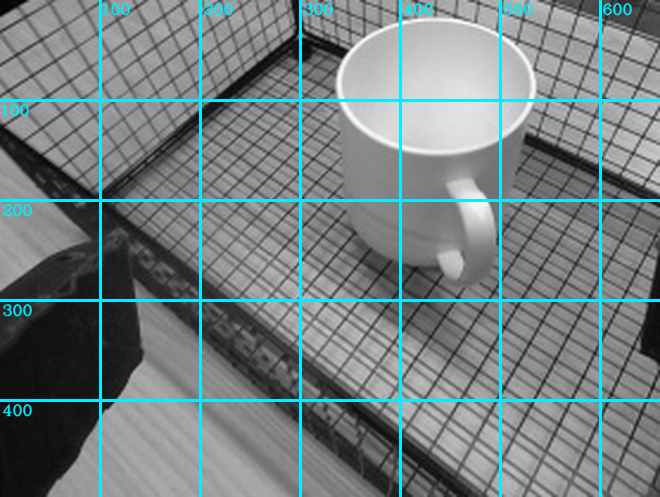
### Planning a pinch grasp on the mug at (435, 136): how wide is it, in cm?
7.4 cm

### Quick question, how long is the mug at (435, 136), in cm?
11.3 cm

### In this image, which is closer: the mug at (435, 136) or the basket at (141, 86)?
The mug

